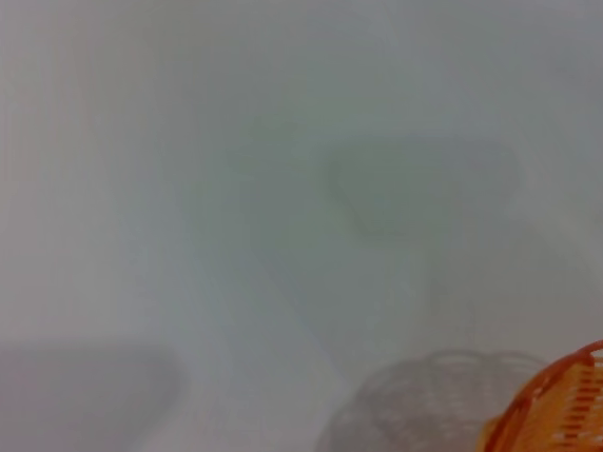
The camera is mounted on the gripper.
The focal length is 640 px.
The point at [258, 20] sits 0.340 metres from the camera.
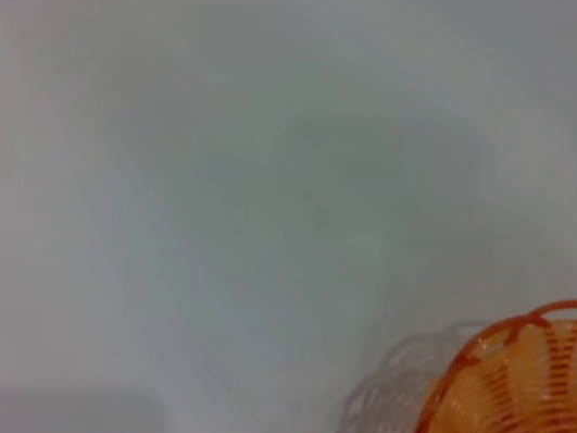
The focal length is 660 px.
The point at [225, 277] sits 0.278 metres from the camera.
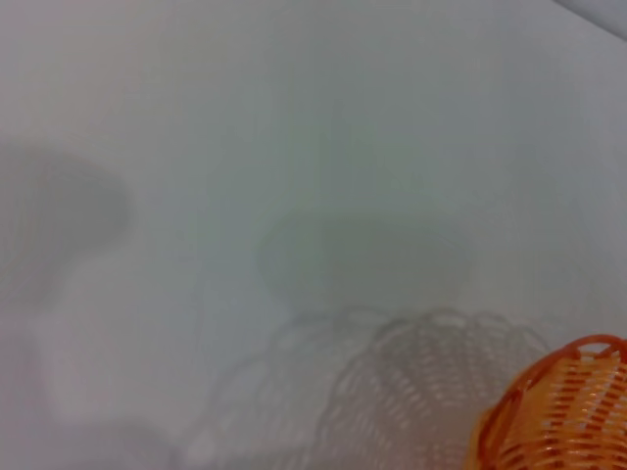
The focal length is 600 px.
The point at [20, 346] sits 0.173 metres from the camera.
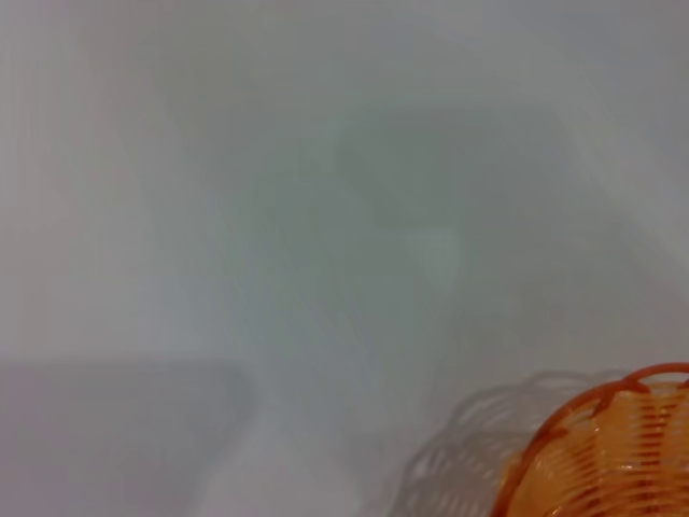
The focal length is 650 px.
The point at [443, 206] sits 0.277 metres from the camera.
